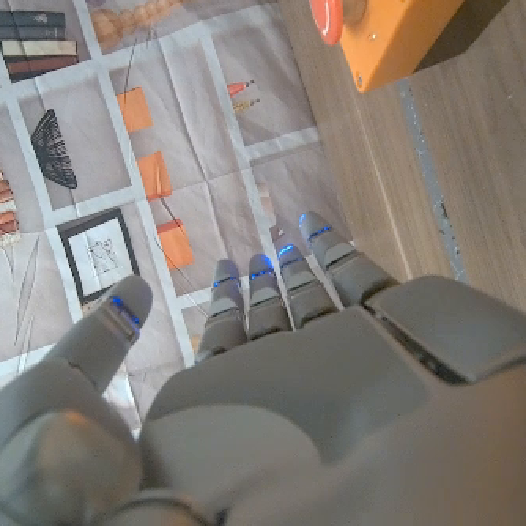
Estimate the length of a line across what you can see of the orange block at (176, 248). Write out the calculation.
Real size ~ 6.1 cm
Edges: (168, 223), (182, 264)
Size in the image = sqrt((182 - 168)**2 + (264 - 223)**2) = 43 px
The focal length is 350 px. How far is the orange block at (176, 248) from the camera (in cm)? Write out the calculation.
Distance = focal length * real size / size in the image = 350 * 6.1 / 43 = 49.7 cm
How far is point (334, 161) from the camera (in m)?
0.502
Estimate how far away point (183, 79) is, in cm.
52.2
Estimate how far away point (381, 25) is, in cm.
15.9
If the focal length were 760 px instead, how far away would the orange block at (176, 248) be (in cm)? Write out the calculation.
Distance = focal length * real size / size in the image = 760 * 6.1 / 43 = 107.8 cm
